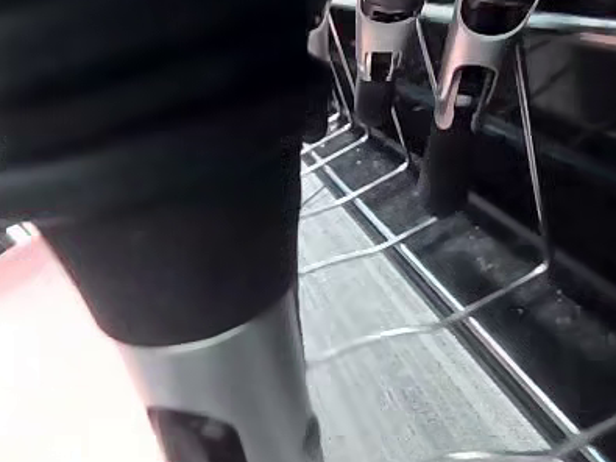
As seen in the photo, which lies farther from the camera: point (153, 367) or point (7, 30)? Point (153, 367).
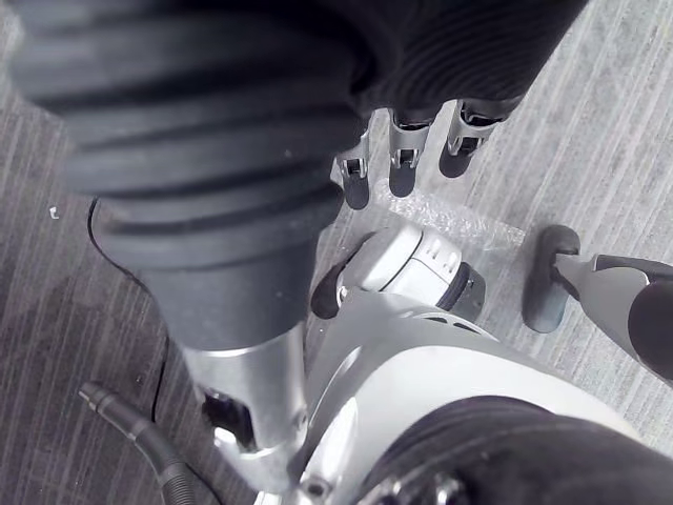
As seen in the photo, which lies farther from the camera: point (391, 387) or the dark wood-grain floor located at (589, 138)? The dark wood-grain floor located at (589, 138).
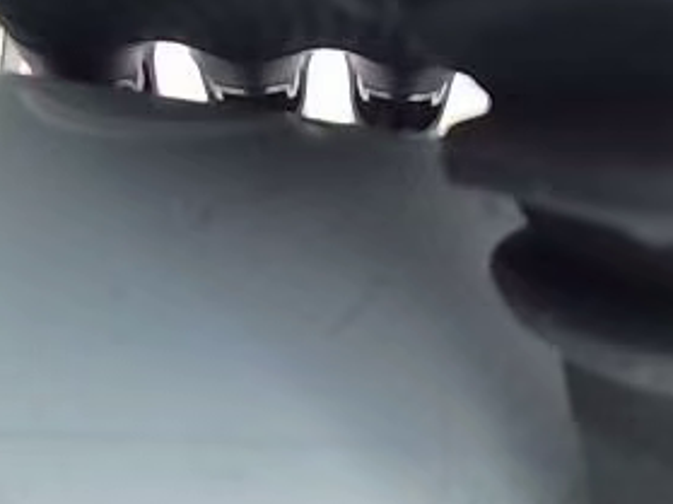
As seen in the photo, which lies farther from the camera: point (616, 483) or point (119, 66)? Point (119, 66).
